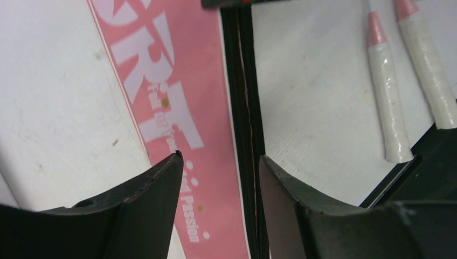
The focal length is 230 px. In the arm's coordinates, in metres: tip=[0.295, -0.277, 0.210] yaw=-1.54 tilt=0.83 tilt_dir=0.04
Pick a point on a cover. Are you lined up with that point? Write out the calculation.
Cover: pixel (178, 108)
Going straight down, the gripper lands at: (227, 137)
Gap right in the picture ≈ -0.069 m
Gap up in the picture ≈ 0.042 m
Picture right, in the arm's axes = (cos(yaw), sin(yaw)) = (cos(-1.54), sin(-1.54)) = (0.031, -1.000)
Picture up, in the arm's axes = (-sin(yaw), cos(yaw)) = (1.000, 0.031)
Move = gap right × picture right + gap up × picture up = -0.069 × (0.031, -1.000) + 0.042 × (1.000, 0.031) = (0.040, 0.070) m
New position = tip + move = (0.295, -0.277) + (0.040, 0.070) = (0.335, -0.207) m
Length of the move = √(0.040² + 0.070²) = 0.081 m
Lined up (within 0.02 m)? 0.081 ≥ 0.02, so no
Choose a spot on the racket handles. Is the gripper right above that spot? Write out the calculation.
Racket handles: pixel (387, 97)
Going straight down, the gripper lands at: (227, 137)
Gap right in the picture ≈ 0.222 m
Gap up in the picture ≈ 0.056 m
Picture right, in the arm's axes = (cos(yaw), sin(yaw)) = (cos(-1.54), sin(-1.54)) = (0.031, -1.000)
Picture up, in the arm's axes = (-sin(yaw), cos(yaw)) = (1.000, 0.031)
Move = gap right × picture right + gap up × picture up = 0.222 × (0.031, -1.000) + 0.056 × (1.000, 0.031) = (0.063, -0.220) m
New position = tip + move = (0.295, -0.277) + (0.063, -0.220) = (0.358, -0.497) m
Length of the move = √(0.063² + (-0.220)²) = 0.229 m
Lined up (within 0.02 m)? 0.229 ≥ 0.02, so no
